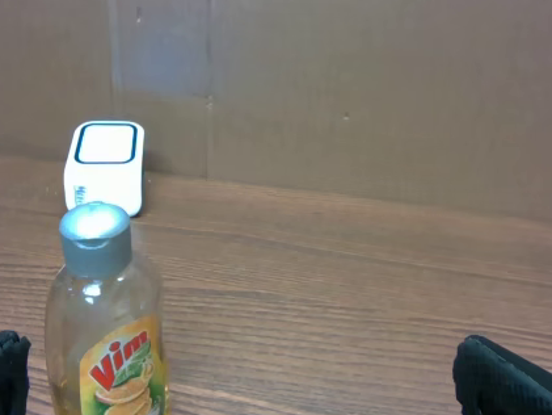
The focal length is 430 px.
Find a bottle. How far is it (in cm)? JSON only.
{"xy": [105, 356], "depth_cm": 20.5}
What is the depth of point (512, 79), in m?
0.523
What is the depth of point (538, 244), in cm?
52.6
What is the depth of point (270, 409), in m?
0.295
